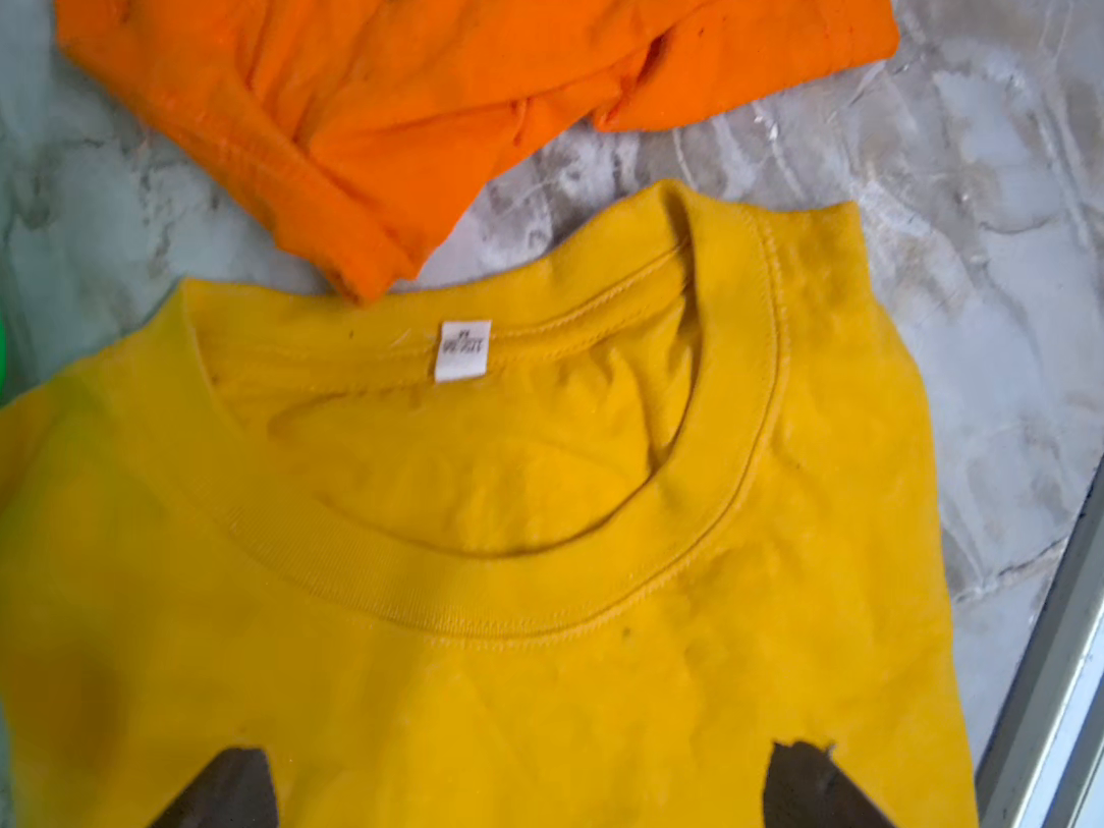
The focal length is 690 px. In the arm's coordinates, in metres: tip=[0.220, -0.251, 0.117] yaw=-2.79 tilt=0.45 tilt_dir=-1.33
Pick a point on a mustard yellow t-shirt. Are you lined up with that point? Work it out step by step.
Mustard yellow t-shirt: at (511, 605)
Where the gripper would land: (511, 577)
Offset right in the image ≈ 0.001 m
Offset up in the image ≈ -0.007 m
Image right, in the arm's axes = (cos(yaw), sin(yaw)) = (cos(-2.79), sin(-2.79)) = (-0.939, -0.344)
Image up, in the arm's axes = (-sin(yaw), cos(yaw)) = (0.344, -0.939)
Move = offset right · image right + offset up · image up = 0.001 · (-0.939, -0.344) + (-0.007) · (0.344, -0.939) = (-0.003, 0.006) m
Goal = tip + move = (0.220, -0.251) + (-0.003, 0.006) = (0.217, -0.245) m
Distance to move = √((-0.003)² + 0.006²) = 0.007 m
Lined up (within 0.02 m)? 0.007 < 0.02, so yes
